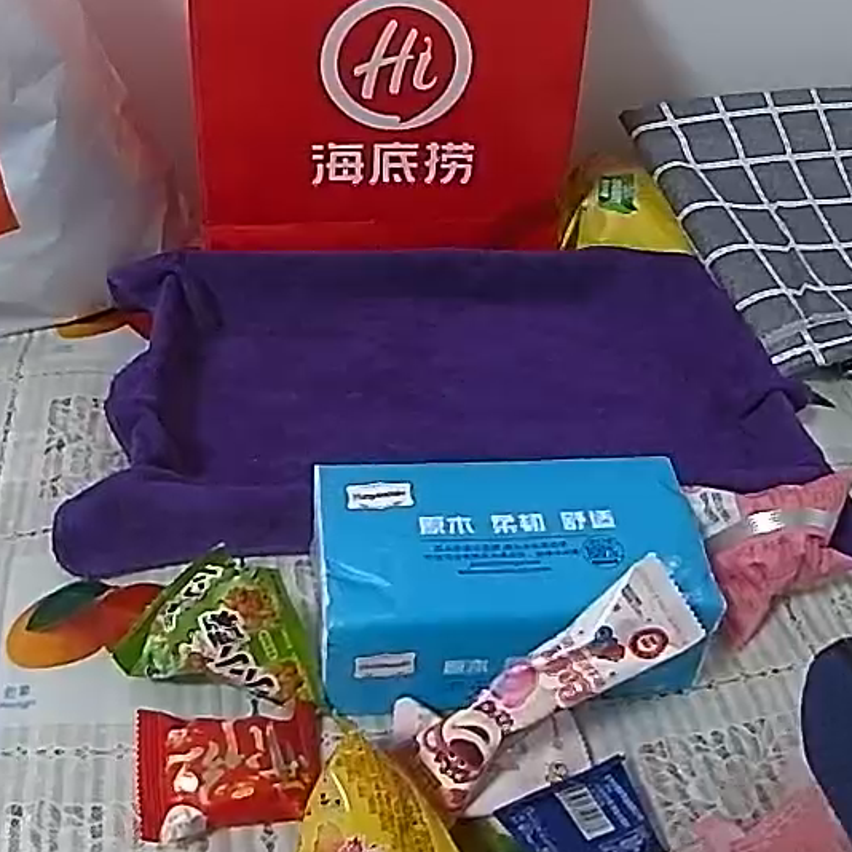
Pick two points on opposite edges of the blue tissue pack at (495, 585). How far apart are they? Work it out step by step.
Real span ≈ 15.2 cm
Edges: (320, 590), (714, 580)
Span in pixels = √((714 − 320)² + (590 − 580)²) = 394 px
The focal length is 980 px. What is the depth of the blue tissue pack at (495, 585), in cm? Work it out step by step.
Distance = focal length × real span ÷ span in pixels = 980 × 15.2 ÷ 394 = 37.8 cm
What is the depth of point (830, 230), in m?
0.630
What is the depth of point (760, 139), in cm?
65.6
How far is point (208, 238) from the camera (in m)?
0.585
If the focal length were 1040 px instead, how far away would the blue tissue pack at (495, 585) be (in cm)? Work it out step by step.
Distance = focal length × real span ÷ span in pixels = 1040 × 15.2 ÷ 394 = 40.1 cm
